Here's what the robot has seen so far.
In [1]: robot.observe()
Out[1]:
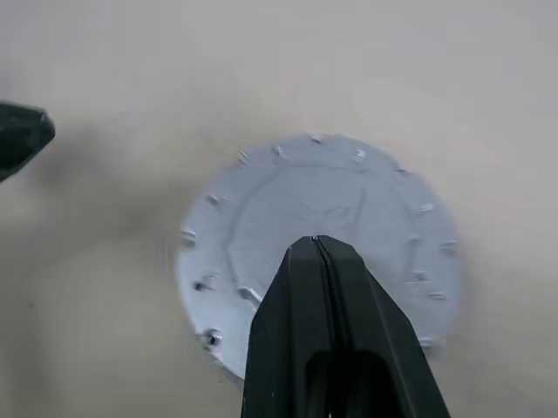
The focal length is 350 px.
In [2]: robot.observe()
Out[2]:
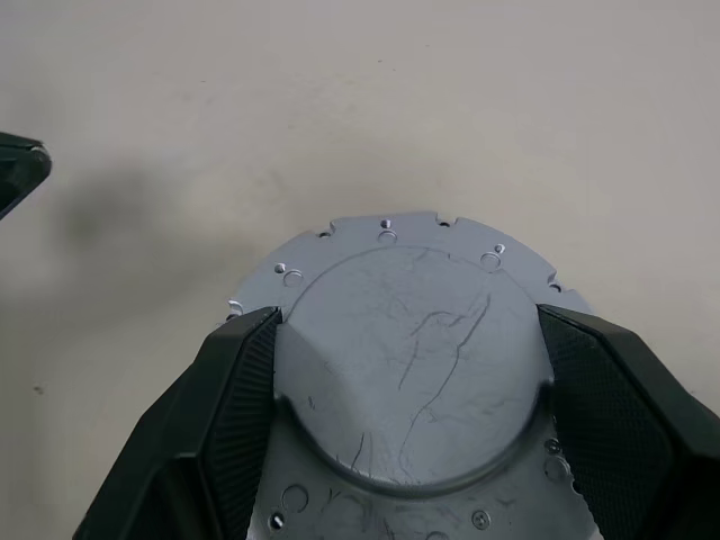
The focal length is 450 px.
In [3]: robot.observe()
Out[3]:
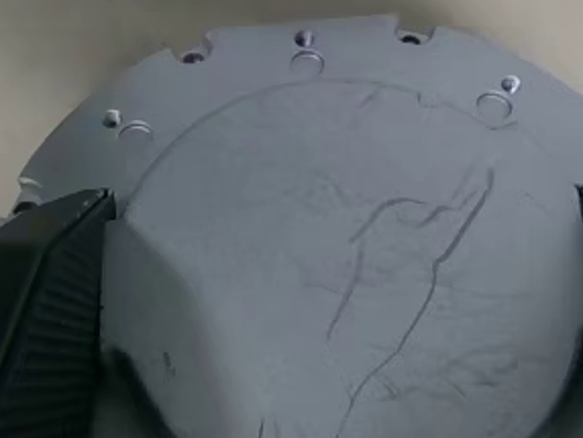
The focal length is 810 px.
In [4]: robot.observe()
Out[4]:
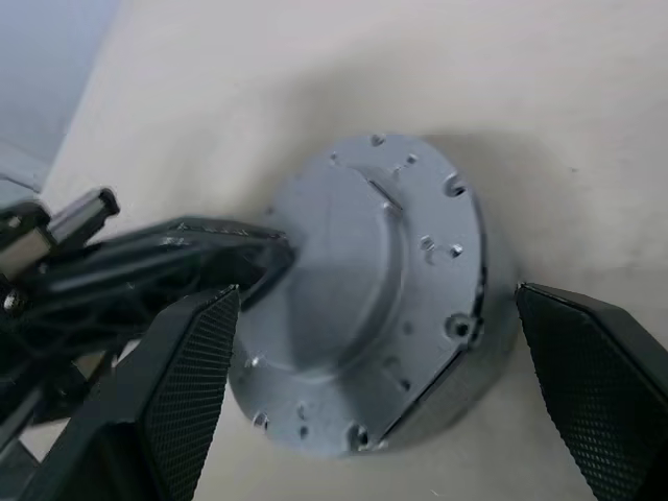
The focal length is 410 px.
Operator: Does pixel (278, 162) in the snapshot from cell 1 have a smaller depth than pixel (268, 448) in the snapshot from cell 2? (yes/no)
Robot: no
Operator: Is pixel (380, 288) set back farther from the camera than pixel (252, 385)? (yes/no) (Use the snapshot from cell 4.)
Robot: no
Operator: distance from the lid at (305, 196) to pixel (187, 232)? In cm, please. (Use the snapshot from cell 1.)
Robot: 4.0 centimeters
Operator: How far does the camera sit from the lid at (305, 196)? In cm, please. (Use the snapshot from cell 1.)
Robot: 11.6 centimeters
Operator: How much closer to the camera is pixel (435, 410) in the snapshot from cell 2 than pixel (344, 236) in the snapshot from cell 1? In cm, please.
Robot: 2.3 centimeters
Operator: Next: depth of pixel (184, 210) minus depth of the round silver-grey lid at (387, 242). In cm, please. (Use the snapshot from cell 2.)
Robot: 7.0 centimeters
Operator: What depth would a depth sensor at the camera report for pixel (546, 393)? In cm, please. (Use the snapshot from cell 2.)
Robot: 8.8 centimeters
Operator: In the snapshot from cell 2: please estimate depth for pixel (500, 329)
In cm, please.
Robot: 9.5 centimeters
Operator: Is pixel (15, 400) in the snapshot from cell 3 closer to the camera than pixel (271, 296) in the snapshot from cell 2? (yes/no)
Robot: yes
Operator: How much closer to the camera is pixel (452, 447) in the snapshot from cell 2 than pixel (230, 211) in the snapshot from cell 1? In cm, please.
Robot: 3.1 centimeters
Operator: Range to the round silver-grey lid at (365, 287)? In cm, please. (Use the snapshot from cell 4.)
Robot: 10.0 centimeters
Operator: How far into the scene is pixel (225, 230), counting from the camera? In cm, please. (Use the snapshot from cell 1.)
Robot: 10.9 centimeters
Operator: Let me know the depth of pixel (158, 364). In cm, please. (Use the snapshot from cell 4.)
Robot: 6.3 centimeters
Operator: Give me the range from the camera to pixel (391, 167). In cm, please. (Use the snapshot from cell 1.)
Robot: 12.2 centimeters
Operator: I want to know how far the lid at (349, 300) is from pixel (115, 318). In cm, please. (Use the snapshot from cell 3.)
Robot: 2.6 centimeters
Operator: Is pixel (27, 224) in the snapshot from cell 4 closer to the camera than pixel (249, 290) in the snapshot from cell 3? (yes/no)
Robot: no
